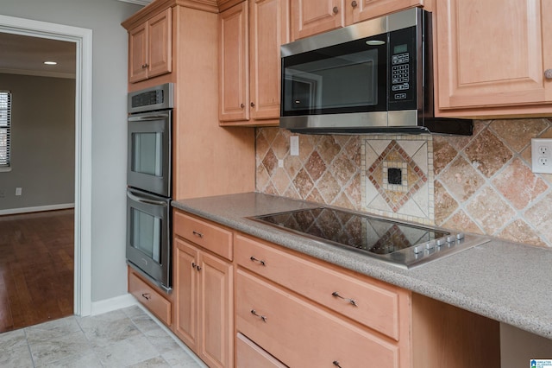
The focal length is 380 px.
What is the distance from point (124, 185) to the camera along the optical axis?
2.86m

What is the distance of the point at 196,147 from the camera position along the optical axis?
2369 mm

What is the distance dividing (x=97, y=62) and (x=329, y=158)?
1.81 metres

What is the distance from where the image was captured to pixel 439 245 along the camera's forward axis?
1.32 m

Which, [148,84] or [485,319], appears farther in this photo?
[148,84]

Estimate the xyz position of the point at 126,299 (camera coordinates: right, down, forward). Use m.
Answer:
(-1.13, 0.87, 2.90)

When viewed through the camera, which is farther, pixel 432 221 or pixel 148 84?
pixel 148 84

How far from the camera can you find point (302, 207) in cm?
208

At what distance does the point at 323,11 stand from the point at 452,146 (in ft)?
2.63

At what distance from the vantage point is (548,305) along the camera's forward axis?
0.89 m

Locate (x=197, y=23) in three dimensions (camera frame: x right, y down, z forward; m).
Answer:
(-0.47, -0.97, 2.33)

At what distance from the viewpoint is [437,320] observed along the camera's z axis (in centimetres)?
117

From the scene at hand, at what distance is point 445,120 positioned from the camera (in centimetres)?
140

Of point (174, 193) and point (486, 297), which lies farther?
point (174, 193)

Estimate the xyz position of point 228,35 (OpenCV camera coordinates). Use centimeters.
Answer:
(-28, -89, 231)

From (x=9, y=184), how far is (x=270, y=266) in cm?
666

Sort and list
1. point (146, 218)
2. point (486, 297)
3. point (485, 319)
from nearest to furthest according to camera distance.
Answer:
point (486, 297)
point (485, 319)
point (146, 218)

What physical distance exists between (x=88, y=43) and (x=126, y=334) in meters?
1.99

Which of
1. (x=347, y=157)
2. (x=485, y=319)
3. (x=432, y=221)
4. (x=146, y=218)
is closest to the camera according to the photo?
(x=485, y=319)

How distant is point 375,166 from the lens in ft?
6.19

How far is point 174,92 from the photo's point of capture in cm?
229

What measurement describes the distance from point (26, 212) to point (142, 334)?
547cm

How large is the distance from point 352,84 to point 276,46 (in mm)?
629
